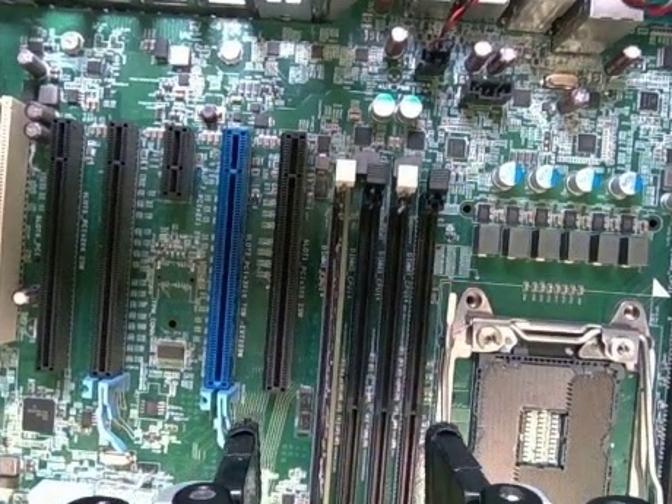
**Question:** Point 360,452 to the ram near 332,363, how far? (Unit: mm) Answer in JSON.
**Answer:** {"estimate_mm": 33}

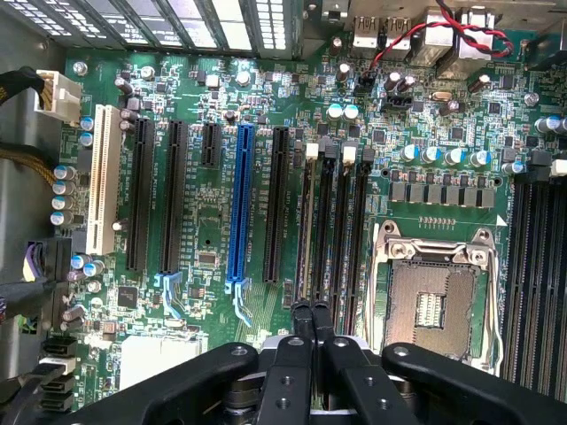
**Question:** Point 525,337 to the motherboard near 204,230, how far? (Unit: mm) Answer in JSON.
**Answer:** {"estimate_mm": 200}

